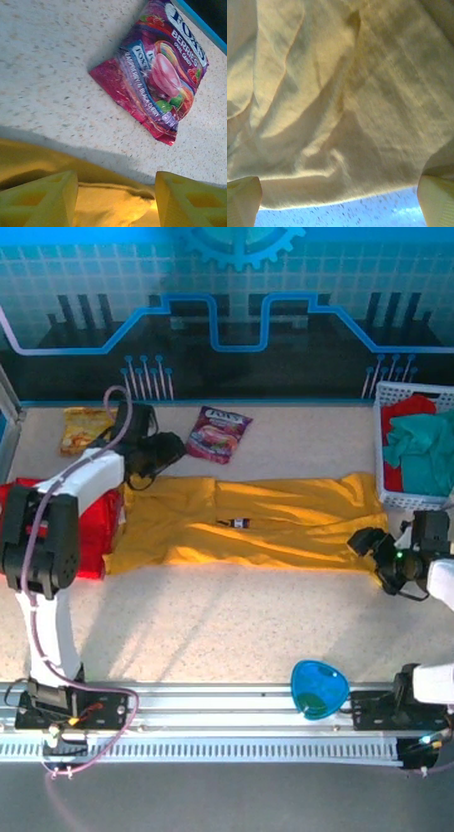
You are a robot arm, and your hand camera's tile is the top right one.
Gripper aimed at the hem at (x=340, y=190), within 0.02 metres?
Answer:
No
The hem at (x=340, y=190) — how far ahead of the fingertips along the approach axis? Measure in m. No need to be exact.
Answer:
Around 0.03 metres
